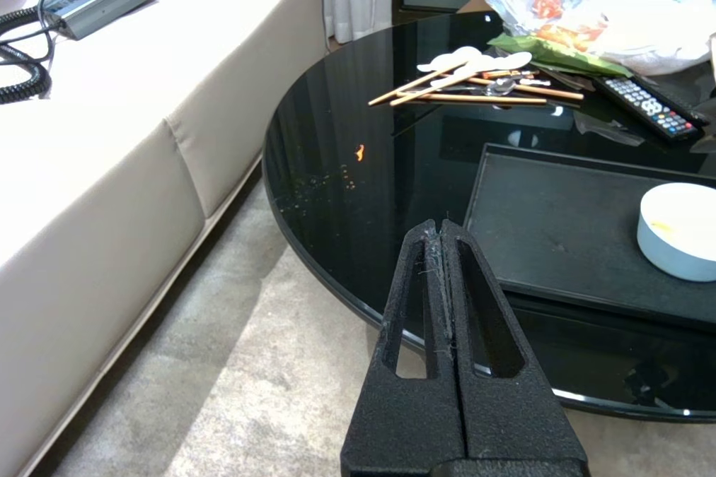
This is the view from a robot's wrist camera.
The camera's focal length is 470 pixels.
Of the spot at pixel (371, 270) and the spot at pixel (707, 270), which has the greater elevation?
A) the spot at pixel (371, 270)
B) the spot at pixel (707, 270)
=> B) the spot at pixel (707, 270)
